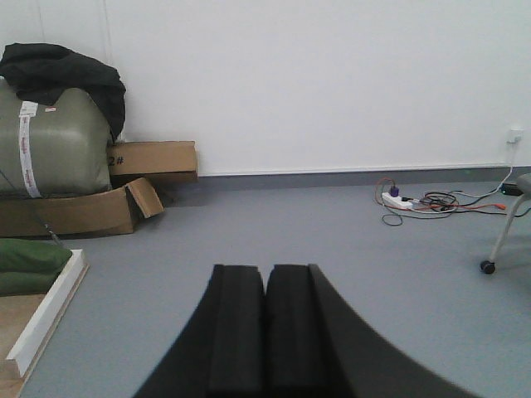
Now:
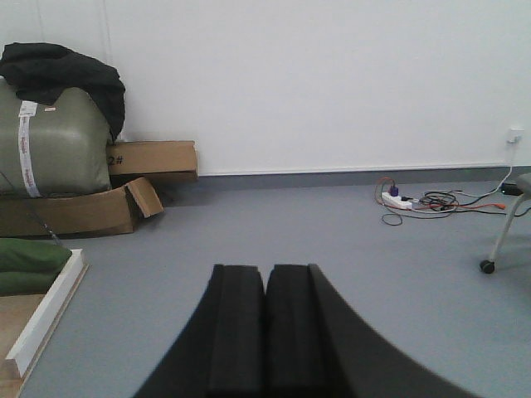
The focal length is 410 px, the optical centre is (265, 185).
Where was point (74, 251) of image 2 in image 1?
[74, 252]
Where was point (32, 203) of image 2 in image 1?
[33, 203]
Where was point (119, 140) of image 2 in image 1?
[119, 140]
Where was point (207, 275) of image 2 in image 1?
[207, 275]
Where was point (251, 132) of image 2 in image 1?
[252, 132]
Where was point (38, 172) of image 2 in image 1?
[38, 173]
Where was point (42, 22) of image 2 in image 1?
[43, 23]
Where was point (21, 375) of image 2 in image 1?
[22, 375]
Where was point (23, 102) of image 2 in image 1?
[23, 102]
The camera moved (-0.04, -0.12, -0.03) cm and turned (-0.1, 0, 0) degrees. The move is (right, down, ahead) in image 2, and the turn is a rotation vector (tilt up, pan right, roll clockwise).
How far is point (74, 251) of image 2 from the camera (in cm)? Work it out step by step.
Same point in image 1: (74, 252)
Lens distortion: small
With the camera's turn undone = (74, 252) rotated by (0.1, 0, 0) degrees = (74, 251)
Parallax in x = 74 − 74 = 0 px, too small to triangulate
Depth ≈ 173.3 cm
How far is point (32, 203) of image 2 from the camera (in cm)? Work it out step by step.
Same point in image 1: (33, 203)
Lens distortion: small
With the camera's turn undone = (33, 203) rotated by (0.1, 0, 0) degrees = (33, 202)
Parallax in x = 33 − 32 = 1 px, too small to triangulate
Depth ≈ 192.7 cm
